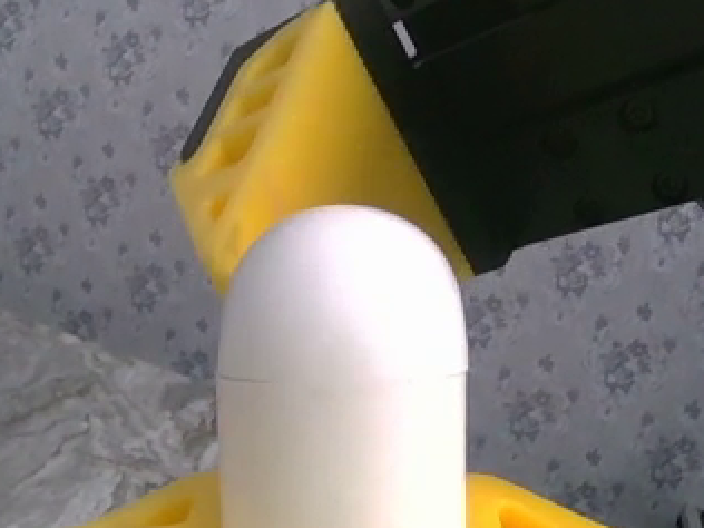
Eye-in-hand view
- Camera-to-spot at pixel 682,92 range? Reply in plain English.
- I'd estimate 0.150 m.
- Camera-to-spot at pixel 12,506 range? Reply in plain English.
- I'd estimate 0.523 m.
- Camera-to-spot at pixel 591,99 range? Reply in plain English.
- I'd estimate 0.160 m.
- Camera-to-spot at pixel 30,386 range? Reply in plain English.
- I'd estimate 0.644 m.
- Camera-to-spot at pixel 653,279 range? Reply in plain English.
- I'd estimate 0.674 m.
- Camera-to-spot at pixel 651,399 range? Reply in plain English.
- I'd estimate 0.700 m.
